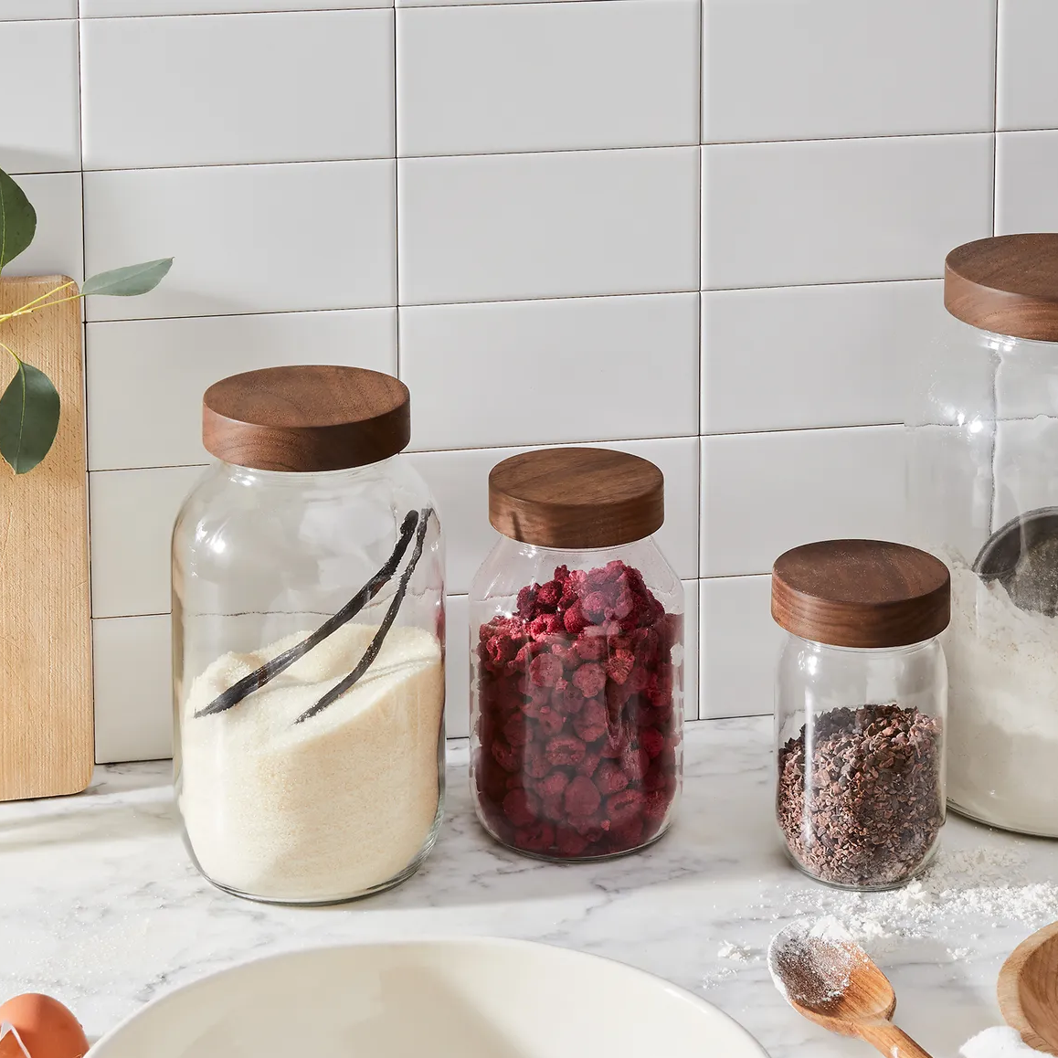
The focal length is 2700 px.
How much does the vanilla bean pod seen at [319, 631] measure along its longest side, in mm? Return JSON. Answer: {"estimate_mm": 142}
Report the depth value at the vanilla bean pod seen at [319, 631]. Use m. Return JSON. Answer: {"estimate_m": 1.224}
